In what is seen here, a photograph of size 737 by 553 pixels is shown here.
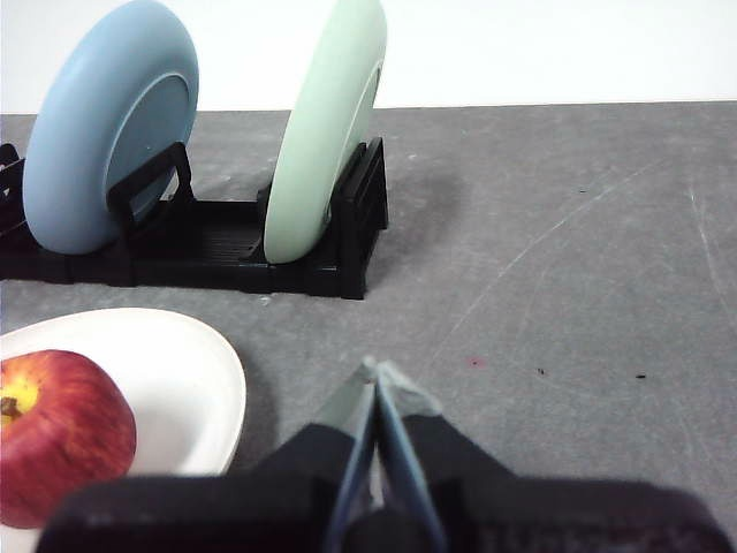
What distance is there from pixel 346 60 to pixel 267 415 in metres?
0.20

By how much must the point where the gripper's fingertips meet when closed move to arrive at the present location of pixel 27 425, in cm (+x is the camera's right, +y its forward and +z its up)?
(-13.6, 6.8, -3.3)

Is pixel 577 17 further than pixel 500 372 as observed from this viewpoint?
Yes

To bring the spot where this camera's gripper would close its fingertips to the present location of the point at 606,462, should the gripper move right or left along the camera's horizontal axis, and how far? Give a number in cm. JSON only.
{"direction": "right", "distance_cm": 10.8}

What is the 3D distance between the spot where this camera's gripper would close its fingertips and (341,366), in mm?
183

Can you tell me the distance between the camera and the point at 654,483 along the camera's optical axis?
0.24 metres

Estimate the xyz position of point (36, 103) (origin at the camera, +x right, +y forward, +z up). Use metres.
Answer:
(-0.561, 0.855, 0.283)

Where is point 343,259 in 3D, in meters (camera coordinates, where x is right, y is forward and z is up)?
(-0.024, 0.357, 0.011)

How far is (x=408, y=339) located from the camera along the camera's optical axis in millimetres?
330

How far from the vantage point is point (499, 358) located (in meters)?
0.31

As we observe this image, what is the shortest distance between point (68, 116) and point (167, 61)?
0.09 meters

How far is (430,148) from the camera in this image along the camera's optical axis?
23.97 inches

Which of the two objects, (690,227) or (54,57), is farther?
(54,57)

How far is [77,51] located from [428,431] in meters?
0.32

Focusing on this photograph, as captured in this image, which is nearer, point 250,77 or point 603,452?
point 603,452

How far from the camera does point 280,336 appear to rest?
1.115 ft

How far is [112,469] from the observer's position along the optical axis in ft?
0.73

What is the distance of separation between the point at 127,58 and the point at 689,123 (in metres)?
0.60

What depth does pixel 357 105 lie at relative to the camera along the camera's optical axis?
30.5 centimetres

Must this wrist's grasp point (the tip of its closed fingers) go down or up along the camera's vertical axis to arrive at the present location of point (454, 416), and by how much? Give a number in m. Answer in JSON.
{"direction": "down", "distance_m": 0.049}

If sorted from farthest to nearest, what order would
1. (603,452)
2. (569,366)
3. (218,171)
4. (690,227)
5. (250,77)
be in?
(250,77) → (218,171) → (690,227) → (569,366) → (603,452)

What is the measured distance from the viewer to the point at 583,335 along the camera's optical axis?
0.32 metres

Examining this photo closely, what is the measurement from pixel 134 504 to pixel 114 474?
0.665ft

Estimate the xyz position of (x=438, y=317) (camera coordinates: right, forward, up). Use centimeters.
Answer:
(4.0, 34.6, -2.8)

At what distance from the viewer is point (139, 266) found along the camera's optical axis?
1.291 feet

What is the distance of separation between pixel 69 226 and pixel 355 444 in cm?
33.5

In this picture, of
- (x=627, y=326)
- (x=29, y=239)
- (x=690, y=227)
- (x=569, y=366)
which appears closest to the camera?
(x=569, y=366)
